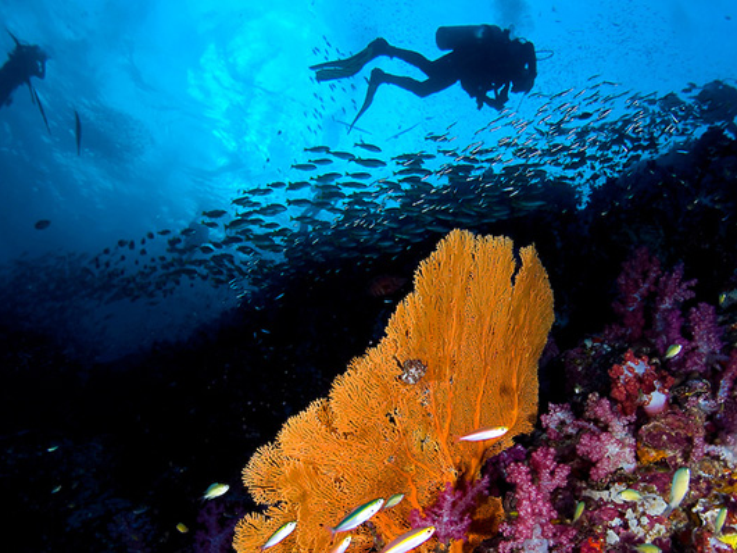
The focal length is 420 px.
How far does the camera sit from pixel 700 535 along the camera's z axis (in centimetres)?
284

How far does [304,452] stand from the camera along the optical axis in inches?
142

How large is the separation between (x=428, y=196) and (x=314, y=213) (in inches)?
442

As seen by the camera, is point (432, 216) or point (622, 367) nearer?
point (622, 367)

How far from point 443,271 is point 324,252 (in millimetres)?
10213

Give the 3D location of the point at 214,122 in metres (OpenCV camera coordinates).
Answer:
(-12.66, -13.13, 38.31)

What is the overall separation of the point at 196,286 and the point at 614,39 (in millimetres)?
24908

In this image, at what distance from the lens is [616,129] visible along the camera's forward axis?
10.6 meters

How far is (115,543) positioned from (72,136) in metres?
34.7

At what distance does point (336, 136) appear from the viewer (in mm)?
36641

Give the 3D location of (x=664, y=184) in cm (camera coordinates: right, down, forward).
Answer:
(675, -211, 867)

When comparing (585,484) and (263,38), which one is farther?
(263,38)

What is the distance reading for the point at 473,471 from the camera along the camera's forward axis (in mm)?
3866

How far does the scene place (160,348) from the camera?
656 inches

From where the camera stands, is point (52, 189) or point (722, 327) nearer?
point (722, 327)

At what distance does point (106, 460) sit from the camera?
543 inches

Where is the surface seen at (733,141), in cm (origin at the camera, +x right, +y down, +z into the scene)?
(833, -310, 844)

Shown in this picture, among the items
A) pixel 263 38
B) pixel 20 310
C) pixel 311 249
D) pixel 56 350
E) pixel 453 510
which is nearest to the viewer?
pixel 453 510

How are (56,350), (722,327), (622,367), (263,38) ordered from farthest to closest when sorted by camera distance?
(263,38), (56,350), (722,327), (622,367)

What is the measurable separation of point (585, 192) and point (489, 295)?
29.2ft

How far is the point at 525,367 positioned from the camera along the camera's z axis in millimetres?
4256

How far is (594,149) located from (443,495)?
10515 millimetres

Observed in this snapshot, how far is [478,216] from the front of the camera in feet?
36.8
